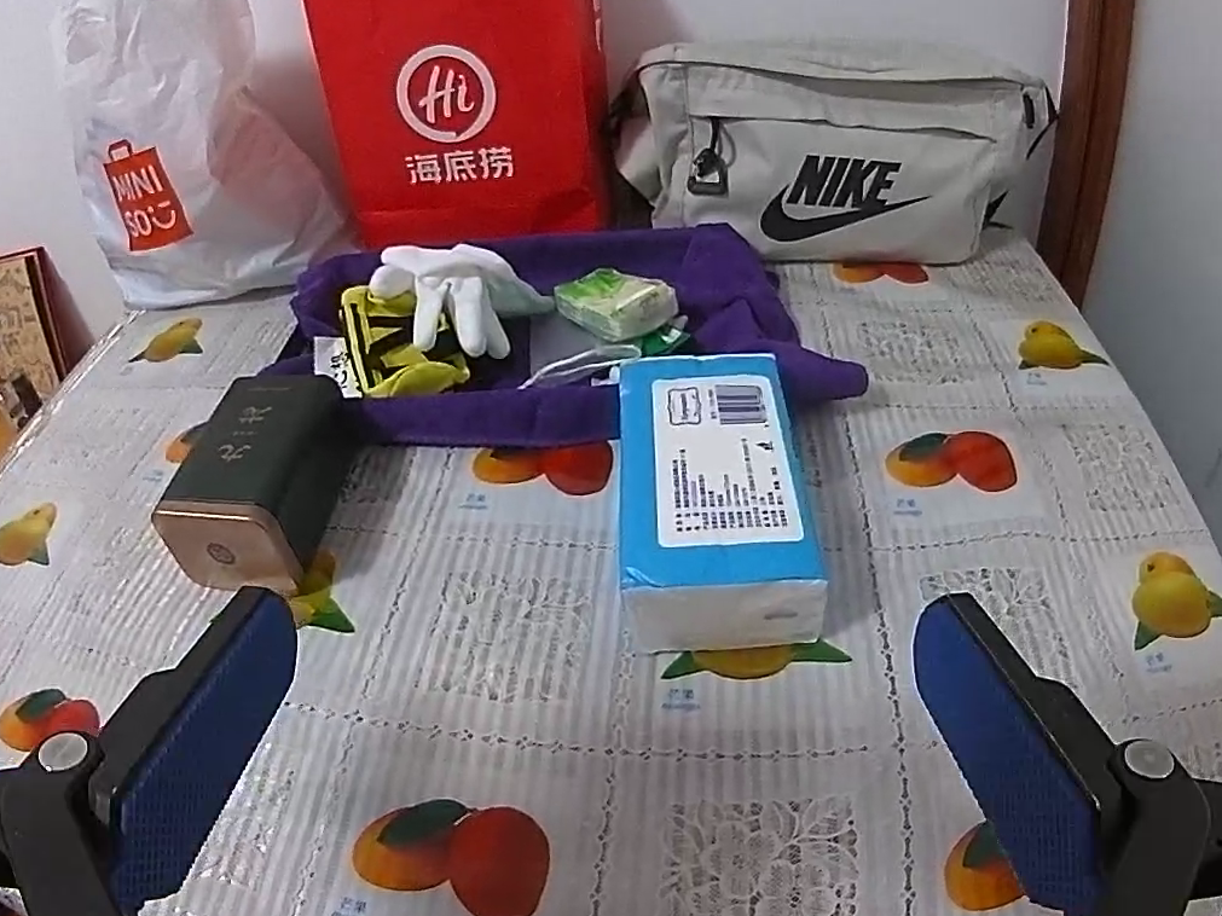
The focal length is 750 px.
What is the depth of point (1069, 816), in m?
0.061
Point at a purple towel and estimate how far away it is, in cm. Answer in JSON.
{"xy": [728, 300], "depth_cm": 51.7}
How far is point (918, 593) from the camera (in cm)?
34.5
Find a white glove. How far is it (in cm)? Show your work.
Location: (467, 284)
Edges: (370, 290), (548, 308)
Apparent size = √((548 - 370)² + (308 - 290)²) = 179 px
True size ≈ 12.9 cm
Depth = focal length × true size / apparent size = 750 × 12.9 / 179 = 54.1 cm
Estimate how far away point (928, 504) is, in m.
0.390
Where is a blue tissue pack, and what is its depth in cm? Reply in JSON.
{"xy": [722, 562], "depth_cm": 30.8}
